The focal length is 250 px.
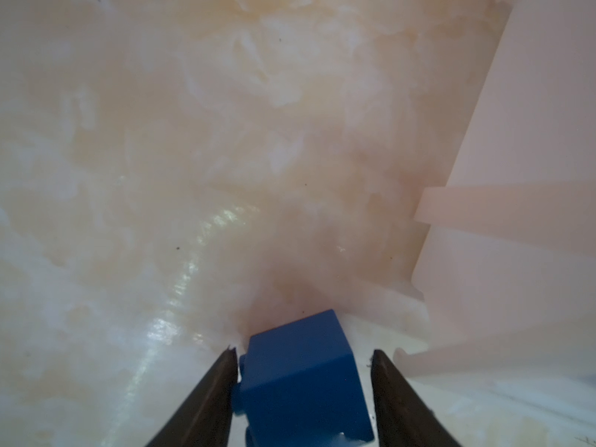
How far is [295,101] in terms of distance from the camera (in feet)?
0.34

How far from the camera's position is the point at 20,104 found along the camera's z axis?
0.316 feet

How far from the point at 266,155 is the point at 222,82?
0.103ft

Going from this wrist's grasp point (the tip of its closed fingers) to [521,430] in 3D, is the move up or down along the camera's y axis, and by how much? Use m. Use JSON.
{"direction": "down", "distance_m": 0.049}

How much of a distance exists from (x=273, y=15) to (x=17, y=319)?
15.4 cm

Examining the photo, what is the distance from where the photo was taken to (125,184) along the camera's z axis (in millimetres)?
102

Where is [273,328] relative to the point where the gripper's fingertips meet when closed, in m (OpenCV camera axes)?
(-0.012, -0.006, 0.016)

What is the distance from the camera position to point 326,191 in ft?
0.35

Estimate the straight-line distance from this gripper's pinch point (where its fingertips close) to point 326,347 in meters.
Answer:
0.02

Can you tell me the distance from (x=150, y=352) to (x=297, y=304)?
0.214 feet

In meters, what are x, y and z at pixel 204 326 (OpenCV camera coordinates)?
(-0.040, 0.041, 0.110)

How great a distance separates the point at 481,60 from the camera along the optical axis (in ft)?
0.35

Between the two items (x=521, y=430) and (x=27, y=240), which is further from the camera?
(x=521, y=430)

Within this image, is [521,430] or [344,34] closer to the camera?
[344,34]

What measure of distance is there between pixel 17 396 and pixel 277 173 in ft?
0.45

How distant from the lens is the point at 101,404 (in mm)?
110

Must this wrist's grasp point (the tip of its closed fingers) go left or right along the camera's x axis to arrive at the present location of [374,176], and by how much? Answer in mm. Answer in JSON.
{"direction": "right", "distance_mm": 32}

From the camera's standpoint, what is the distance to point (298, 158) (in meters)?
0.10

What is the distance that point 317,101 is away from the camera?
10.3 centimetres

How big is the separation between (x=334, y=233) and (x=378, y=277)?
0.091 ft

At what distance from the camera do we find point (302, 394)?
3.02 inches

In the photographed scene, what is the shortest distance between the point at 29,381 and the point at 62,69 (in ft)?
0.39

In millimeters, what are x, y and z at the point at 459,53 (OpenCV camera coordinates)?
(70, -69, 105)

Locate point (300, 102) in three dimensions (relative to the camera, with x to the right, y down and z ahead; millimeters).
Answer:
(1, -47, 103)
